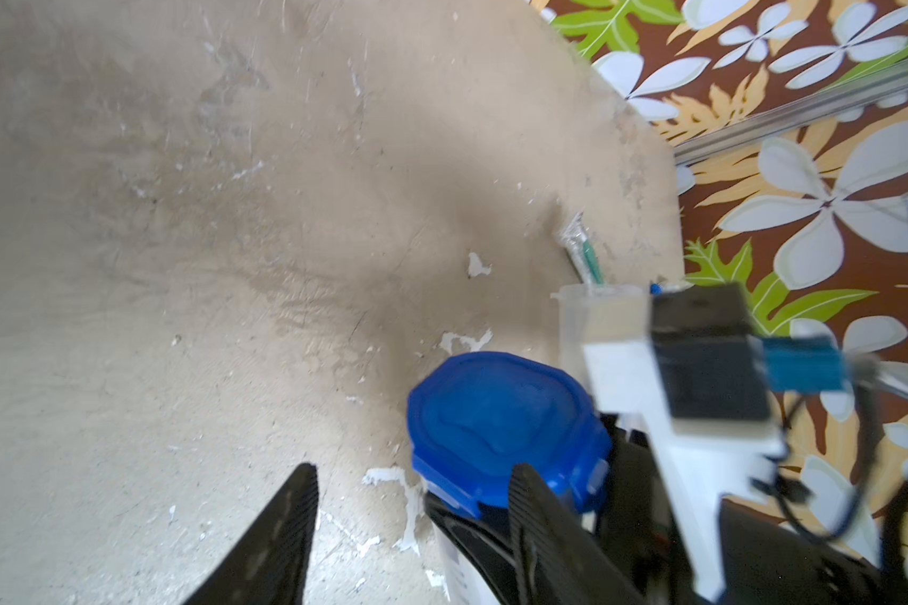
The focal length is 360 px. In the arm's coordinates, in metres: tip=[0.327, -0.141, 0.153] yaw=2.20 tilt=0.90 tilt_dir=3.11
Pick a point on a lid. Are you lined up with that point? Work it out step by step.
Lid: pixel (497, 411)
Going straight down, the gripper lands at: (269, 417)
Error right in the picture ≈ 0.072 m
Error up in the picture ≈ 0.008 m
Picture right, in the arm's axes = (cos(yaw), sin(yaw)) = (cos(2.20), sin(2.20)) = (-0.589, 0.808)
Picture up, in the arm's axes = (-sin(yaw), cos(yaw)) = (-0.808, -0.589)
Move = error right × picture right + error up × picture up = 0.072 × (-0.589, 0.808) + 0.008 × (-0.808, -0.589) = (-0.049, 0.053) m
New position = tip + move = (0.327, -0.141) + (-0.049, 0.053) = (0.278, -0.088) m
Distance to move = √((-0.049)² + 0.053²) = 0.072 m
Lined up (within 0.02 m)? 0.072 ≥ 0.02, so no
